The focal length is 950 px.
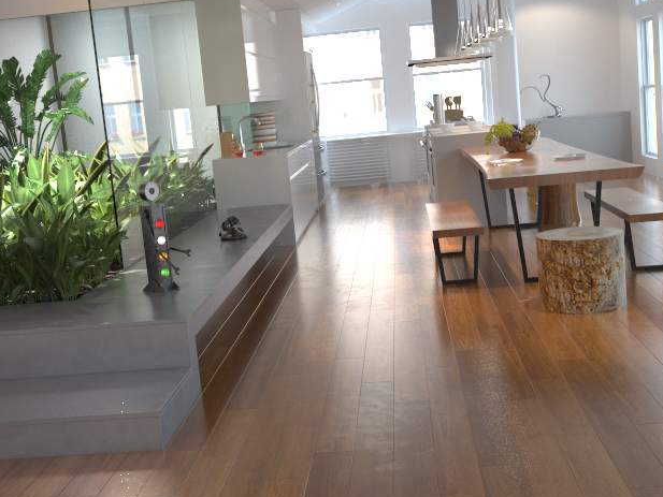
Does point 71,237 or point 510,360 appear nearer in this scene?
point 510,360

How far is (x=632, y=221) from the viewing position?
5.83 metres

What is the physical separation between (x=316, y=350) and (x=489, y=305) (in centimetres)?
119

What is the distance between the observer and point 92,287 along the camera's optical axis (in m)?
5.30

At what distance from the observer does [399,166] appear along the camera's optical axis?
13371 millimetres

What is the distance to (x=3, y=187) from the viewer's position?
5.72m

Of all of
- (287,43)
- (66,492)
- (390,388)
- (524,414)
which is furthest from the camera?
(287,43)

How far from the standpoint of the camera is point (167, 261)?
15.4ft

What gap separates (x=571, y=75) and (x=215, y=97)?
596cm

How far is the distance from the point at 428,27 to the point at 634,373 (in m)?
9.81

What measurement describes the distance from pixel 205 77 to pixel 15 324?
4368mm

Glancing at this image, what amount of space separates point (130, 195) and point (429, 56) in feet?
26.8

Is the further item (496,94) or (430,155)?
(496,94)

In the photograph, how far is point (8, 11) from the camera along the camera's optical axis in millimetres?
8866

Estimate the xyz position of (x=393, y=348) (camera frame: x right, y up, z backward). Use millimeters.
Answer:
(309, -497, -4753)

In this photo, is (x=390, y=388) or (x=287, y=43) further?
(x=287, y=43)

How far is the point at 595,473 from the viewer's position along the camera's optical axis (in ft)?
10.0

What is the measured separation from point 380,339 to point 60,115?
403 centimetres

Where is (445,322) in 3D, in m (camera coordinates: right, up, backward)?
(0.62, -0.40, -5.18)

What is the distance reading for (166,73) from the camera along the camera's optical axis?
22.9 feet

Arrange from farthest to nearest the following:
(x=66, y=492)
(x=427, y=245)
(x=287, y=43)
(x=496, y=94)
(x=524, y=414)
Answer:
(x=496, y=94)
(x=287, y=43)
(x=427, y=245)
(x=524, y=414)
(x=66, y=492)

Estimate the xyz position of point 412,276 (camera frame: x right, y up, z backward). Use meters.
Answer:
(0.55, -0.19, -6.54)

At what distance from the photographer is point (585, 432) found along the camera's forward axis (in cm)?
342
